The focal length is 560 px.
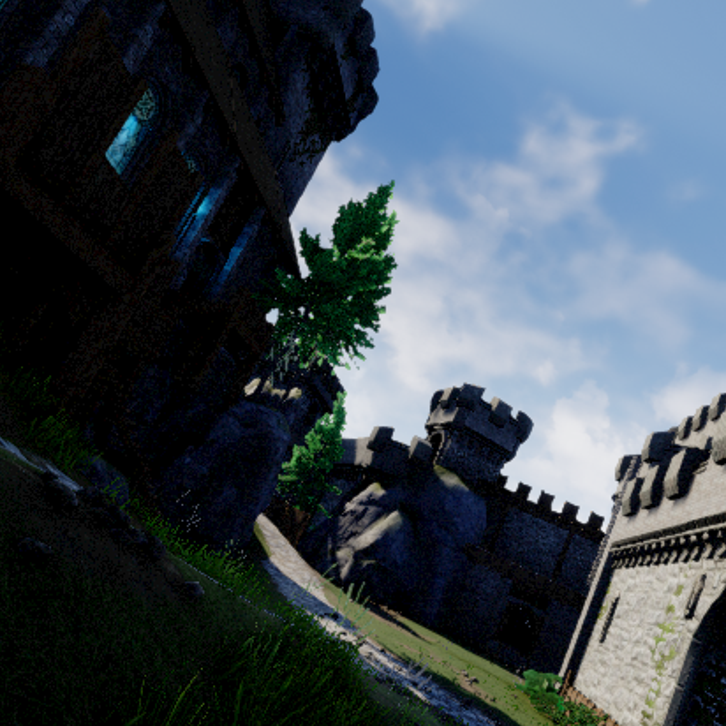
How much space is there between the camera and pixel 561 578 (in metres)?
41.6

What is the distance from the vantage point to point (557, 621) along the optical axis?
3444 centimetres

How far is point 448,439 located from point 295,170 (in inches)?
889

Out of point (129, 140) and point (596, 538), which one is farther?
point (596, 538)

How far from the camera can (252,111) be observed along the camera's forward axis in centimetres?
2751

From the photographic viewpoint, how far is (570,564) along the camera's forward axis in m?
41.9

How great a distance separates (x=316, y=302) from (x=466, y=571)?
21.4 metres

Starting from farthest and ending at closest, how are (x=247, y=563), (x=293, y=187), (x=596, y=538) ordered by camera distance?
(x=596, y=538)
(x=293, y=187)
(x=247, y=563)

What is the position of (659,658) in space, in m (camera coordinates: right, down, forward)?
(9.96, 9.92, 17.88)

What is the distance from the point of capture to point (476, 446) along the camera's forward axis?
144ft

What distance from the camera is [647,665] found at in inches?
735

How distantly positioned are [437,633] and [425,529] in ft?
25.4

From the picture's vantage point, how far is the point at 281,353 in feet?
83.3

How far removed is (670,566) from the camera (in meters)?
20.7

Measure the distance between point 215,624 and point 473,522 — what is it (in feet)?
116

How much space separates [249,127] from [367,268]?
7.71 meters

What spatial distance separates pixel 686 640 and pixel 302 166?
96.6ft

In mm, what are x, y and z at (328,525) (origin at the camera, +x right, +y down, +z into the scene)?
(-2412, 11539, 38577)

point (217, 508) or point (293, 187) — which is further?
point (293, 187)

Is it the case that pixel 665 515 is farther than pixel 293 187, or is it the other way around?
pixel 293 187

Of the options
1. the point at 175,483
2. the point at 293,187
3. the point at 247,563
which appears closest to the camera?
the point at 175,483

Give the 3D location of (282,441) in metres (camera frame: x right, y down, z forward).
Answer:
(-3.27, 3.28, 22.82)

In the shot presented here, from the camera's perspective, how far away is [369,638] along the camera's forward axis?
63.0 ft
